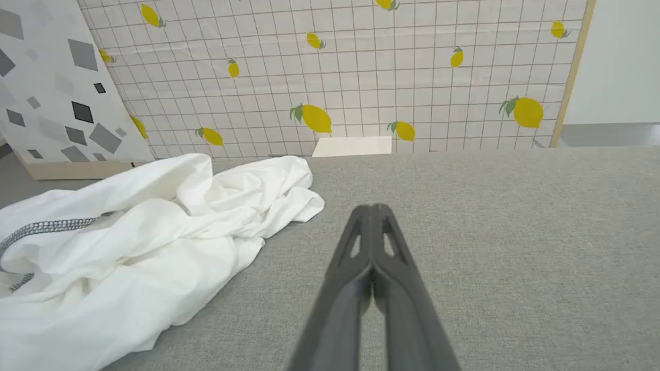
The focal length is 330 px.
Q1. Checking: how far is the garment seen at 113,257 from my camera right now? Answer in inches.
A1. Somewhere near 9.5 in.

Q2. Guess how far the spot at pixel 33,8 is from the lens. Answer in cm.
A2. The spot at pixel 33,8 sits about 90.4 cm away.

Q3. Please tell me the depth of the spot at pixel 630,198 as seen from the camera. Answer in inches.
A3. I'd estimate 11.5 in.

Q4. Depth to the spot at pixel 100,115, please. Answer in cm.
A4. I'd estimate 107.7 cm.

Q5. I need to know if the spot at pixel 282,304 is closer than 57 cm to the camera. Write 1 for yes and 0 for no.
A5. 1

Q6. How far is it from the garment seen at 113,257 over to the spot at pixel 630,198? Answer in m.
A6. Roughly 0.456 m in a straight line.

